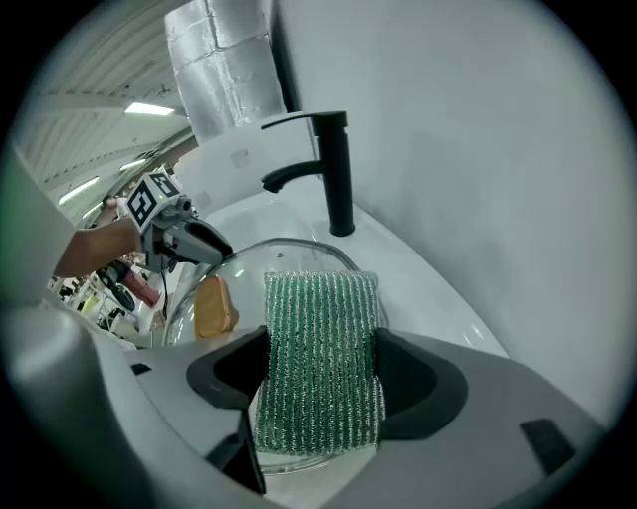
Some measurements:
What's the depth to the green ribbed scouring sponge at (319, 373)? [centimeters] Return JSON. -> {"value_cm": 7.4}
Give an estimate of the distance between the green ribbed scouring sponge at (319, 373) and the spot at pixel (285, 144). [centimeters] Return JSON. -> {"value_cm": 60.6}
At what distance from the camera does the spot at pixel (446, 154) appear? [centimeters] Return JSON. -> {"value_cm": 11.2}
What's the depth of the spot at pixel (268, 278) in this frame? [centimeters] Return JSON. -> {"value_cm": 9.9}
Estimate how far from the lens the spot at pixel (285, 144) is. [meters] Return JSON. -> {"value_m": 0.450}
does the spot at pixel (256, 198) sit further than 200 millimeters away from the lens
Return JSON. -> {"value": true}
